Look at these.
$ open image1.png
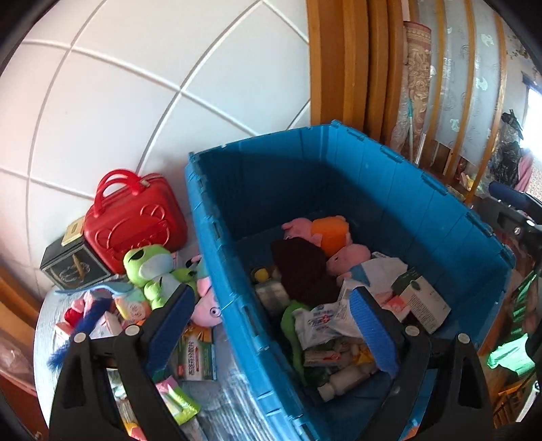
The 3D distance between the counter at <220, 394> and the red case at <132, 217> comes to 0.456 meters.
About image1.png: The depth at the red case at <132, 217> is 0.440 meters.
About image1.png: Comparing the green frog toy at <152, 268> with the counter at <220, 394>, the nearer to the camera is the counter.
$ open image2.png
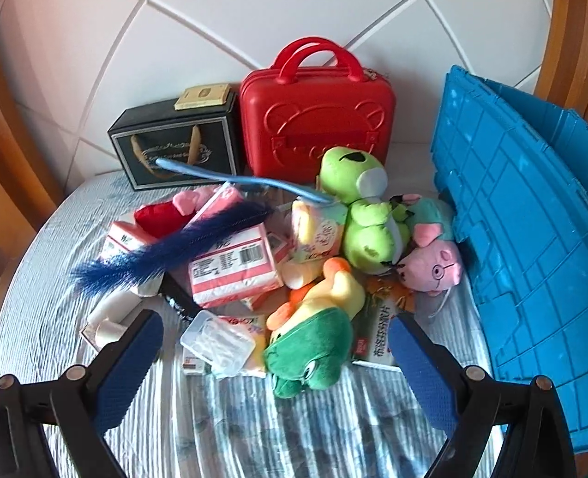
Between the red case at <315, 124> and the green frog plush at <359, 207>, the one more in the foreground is the green frog plush.
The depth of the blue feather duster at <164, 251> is 0.349 meters.
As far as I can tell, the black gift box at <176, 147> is 0.503 meters from the camera.
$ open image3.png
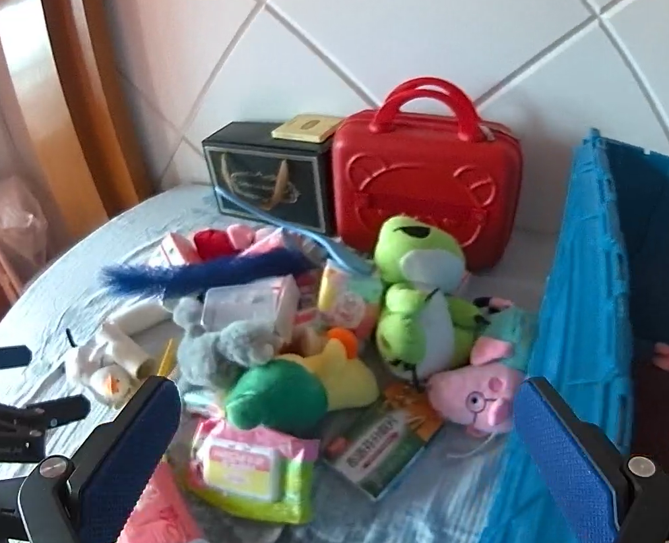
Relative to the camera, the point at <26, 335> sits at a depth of 0.615 meters.
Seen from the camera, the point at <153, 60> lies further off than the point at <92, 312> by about 0.142 meters.
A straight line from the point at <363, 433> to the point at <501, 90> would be 0.551 meters long.
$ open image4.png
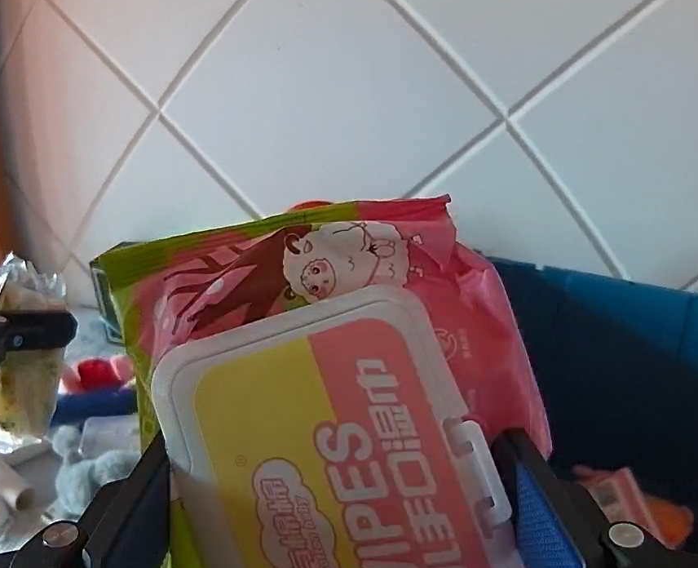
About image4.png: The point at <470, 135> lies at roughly 0.701 meters from the camera.
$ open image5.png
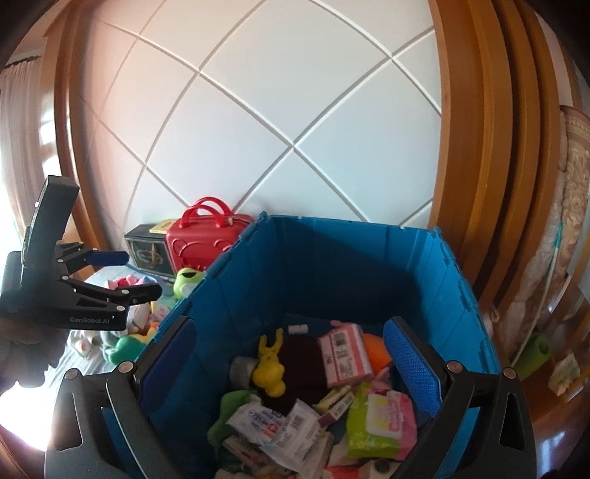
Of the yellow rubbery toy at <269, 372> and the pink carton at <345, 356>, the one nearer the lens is the yellow rubbery toy.
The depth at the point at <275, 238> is 0.521 meters.
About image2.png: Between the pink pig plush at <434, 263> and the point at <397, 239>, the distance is 0.073 meters.
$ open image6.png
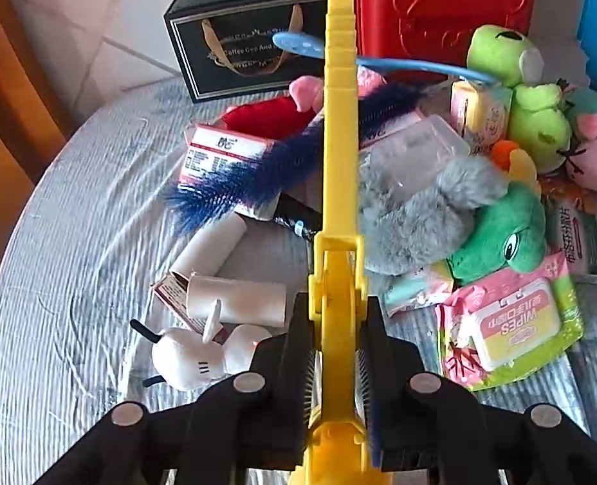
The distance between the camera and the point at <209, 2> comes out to 0.484 meters.
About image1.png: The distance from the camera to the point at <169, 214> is 0.500 meters.
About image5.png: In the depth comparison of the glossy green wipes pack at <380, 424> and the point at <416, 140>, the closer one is the glossy green wipes pack at <380, 424>.
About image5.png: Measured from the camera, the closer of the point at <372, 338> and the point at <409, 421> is the point at <409, 421>.
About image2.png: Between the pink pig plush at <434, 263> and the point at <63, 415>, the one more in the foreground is the point at <63, 415>.
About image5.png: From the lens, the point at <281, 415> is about 0.284 meters away.
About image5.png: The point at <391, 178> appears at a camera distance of 0.600 meters.
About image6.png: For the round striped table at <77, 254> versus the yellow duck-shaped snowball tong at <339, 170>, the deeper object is the round striped table.
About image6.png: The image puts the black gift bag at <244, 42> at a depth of 0.531 meters.
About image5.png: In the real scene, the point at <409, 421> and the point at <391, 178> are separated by 0.604 meters, point to point.
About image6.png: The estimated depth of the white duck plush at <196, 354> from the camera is 0.343 meters.
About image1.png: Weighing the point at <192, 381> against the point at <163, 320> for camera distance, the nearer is the point at <163, 320>.
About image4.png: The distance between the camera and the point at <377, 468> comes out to 0.085 meters.
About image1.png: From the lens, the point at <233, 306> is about 0.173 meters away.
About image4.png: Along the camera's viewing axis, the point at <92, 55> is 0.777 meters out.
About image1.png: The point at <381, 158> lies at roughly 0.381 meters from the camera.
